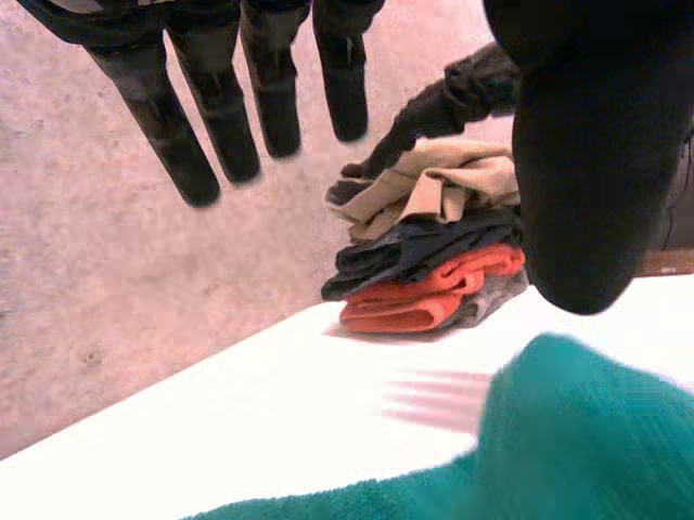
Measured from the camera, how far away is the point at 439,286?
47.9 cm

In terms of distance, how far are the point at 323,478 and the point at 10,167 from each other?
561 millimetres

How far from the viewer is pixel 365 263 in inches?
20.39

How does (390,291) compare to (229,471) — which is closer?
(229,471)

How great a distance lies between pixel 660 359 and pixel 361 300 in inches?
13.47

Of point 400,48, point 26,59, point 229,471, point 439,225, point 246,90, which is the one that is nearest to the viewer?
point 229,471

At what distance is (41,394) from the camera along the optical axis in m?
0.547

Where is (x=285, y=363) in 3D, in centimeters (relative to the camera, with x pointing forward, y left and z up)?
(57.0, 8.3, -13.4)

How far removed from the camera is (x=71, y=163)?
1.961ft

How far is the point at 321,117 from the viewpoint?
3.222ft

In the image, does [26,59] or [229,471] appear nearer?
[229,471]

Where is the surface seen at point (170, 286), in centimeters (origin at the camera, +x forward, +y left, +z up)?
(68.7, 28.7, -3.7)

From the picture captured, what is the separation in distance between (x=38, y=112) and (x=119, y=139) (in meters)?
0.104

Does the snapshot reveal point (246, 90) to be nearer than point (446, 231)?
No

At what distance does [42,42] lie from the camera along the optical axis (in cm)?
58.8

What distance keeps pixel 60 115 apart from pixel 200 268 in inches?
11.67

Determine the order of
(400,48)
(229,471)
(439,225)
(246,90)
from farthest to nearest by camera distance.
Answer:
1. (400,48)
2. (246,90)
3. (439,225)
4. (229,471)

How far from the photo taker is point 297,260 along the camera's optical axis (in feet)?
2.911

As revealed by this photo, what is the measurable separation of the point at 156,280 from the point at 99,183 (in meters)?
0.165

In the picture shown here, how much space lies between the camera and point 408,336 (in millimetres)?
537

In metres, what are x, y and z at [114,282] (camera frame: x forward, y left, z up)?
(0.625, 0.345, -0.028)

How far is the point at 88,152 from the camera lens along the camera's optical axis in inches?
24.23

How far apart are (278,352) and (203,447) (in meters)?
0.241
